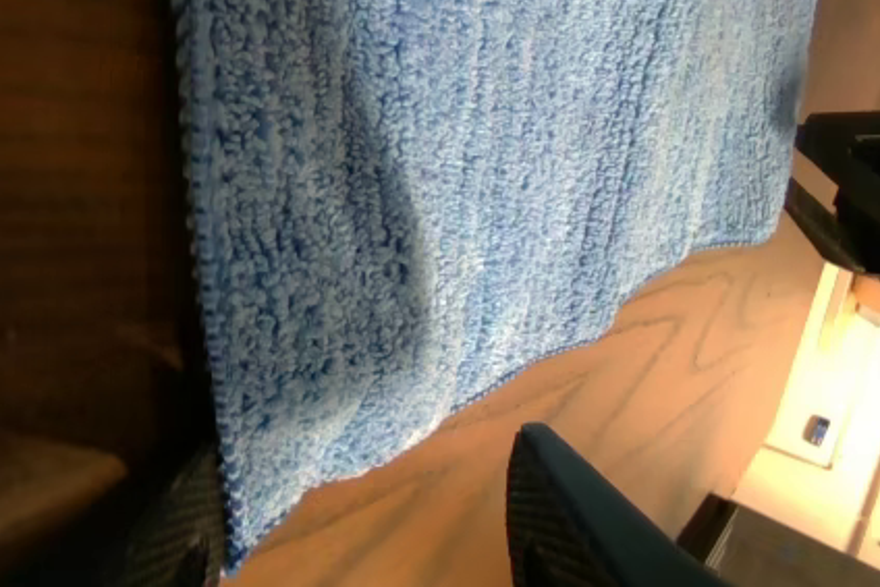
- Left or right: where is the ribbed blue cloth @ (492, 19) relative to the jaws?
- Right, that's it.
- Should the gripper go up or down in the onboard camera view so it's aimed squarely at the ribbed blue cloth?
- That's a move up.
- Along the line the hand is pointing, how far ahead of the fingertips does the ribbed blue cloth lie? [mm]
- Close to 41 millimetres.
